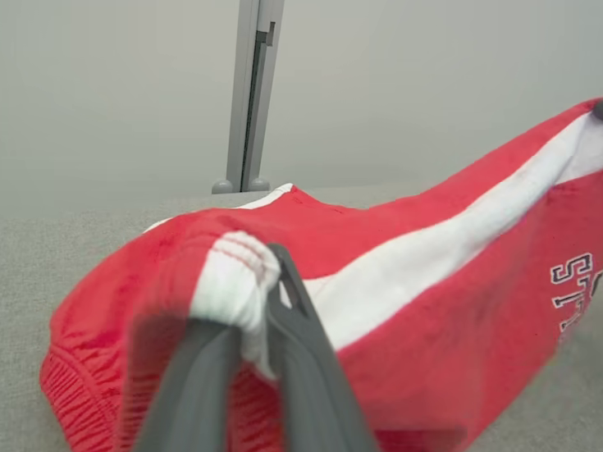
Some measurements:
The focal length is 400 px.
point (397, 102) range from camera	0.783 m
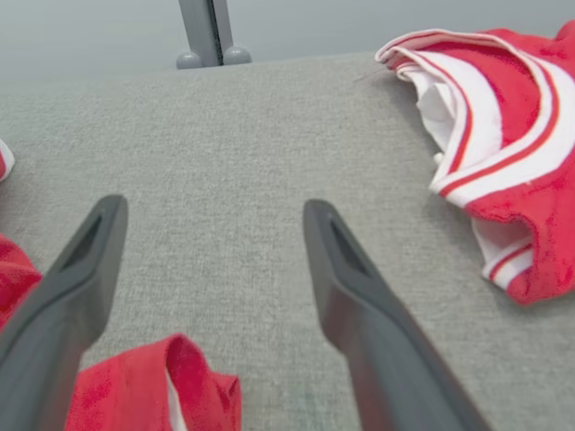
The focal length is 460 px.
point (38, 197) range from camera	0.241 m
